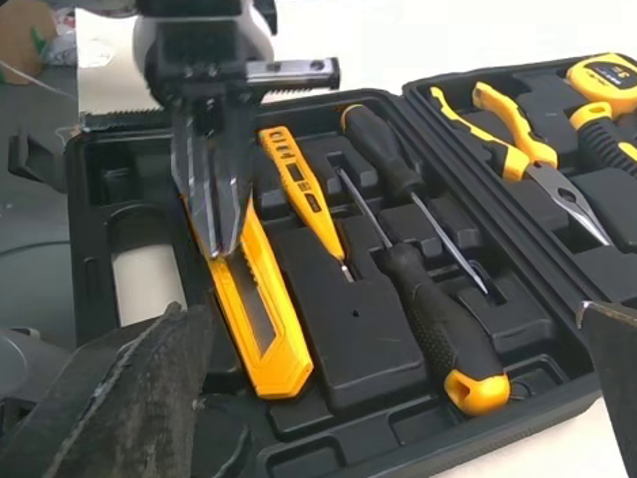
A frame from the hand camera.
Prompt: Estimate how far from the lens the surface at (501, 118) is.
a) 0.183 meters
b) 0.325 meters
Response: b

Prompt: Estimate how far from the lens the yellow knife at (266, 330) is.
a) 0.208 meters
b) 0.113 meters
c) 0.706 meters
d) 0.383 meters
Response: a

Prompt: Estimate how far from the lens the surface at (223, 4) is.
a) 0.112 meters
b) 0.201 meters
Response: b

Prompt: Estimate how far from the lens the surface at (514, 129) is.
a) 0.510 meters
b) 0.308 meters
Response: b

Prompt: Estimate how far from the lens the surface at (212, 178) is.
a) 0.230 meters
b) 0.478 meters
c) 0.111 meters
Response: a

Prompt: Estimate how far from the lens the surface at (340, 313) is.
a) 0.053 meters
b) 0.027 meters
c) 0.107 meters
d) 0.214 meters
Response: d

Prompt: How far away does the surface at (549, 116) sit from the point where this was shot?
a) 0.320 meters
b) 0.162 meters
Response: a

